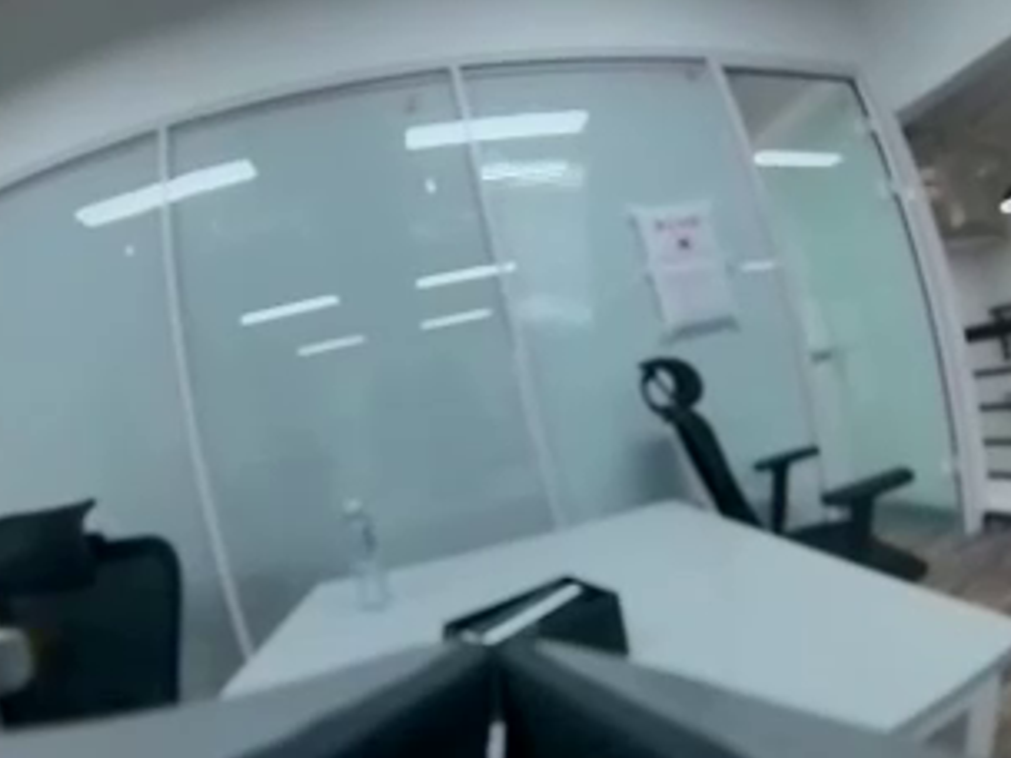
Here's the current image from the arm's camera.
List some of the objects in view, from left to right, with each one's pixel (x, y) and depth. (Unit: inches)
1. clear plastic bottle: [360, 530], 39.1 in
2. black box: [593, 616], 23.0 in
3. black office chair: [673, 390], 54.1 in
4. white paper sign: [686, 267], 67.7 in

